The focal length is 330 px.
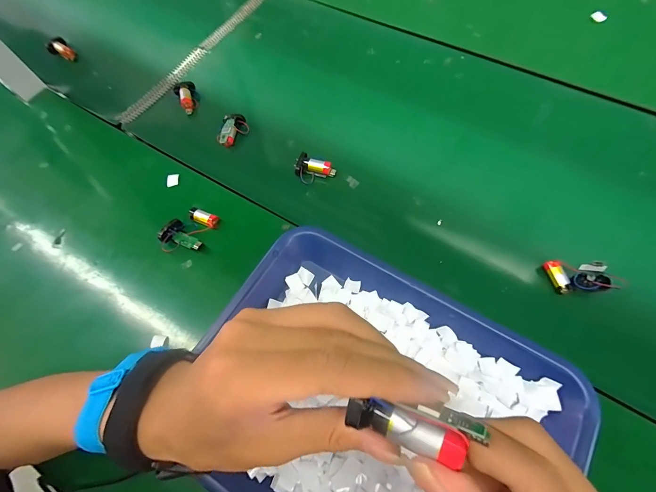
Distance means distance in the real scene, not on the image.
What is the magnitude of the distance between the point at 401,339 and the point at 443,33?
1.593 feet

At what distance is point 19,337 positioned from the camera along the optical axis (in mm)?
366

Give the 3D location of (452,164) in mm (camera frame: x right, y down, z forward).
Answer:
(166, -109, 435)

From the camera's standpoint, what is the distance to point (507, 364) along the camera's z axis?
32.4 cm

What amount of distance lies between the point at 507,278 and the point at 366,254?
0.540 feet

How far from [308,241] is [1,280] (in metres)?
0.376

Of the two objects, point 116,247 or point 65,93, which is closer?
point 116,247

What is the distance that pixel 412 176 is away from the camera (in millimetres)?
437

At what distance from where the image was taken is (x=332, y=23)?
0.580 meters

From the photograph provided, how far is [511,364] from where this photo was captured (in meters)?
0.322

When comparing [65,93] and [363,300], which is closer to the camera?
[363,300]

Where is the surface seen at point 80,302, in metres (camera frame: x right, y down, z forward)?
(-0.286, 0.066, 0.378)

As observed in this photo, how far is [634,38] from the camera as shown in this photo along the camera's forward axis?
1.711 feet

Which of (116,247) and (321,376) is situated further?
(116,247)

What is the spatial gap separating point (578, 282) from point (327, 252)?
0.275m

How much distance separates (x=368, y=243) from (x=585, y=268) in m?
0.226

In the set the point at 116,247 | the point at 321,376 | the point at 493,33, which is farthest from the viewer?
the point at 493,33

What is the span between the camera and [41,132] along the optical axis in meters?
0.484

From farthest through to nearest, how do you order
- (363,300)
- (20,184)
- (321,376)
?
(20,184), (363,300), (321,376)

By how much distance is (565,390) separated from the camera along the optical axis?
297 millimetres

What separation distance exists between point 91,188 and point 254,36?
1.211ft

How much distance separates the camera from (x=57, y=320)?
37.5cm

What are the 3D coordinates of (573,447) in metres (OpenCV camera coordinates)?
(0.209, 0.171, 0.278)
